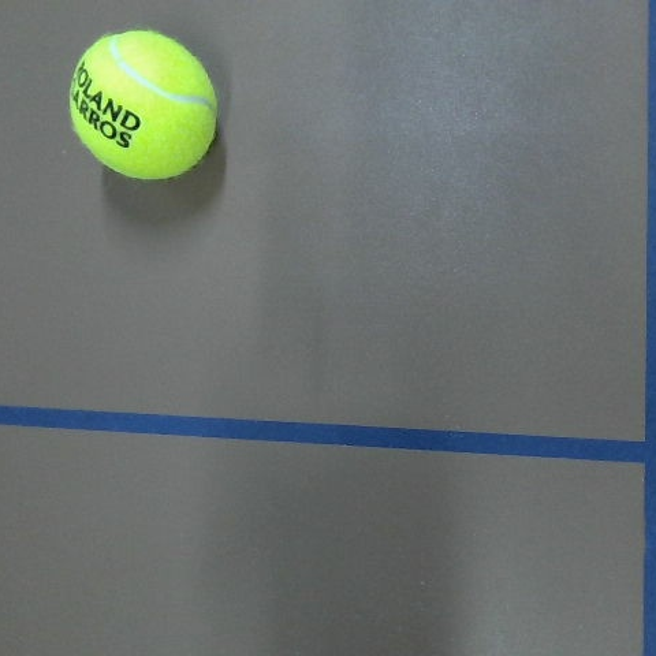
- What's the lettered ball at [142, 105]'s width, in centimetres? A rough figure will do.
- 7 cm
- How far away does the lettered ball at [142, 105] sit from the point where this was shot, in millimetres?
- The camera is 284 mm from the lettered ball at [142, 105].
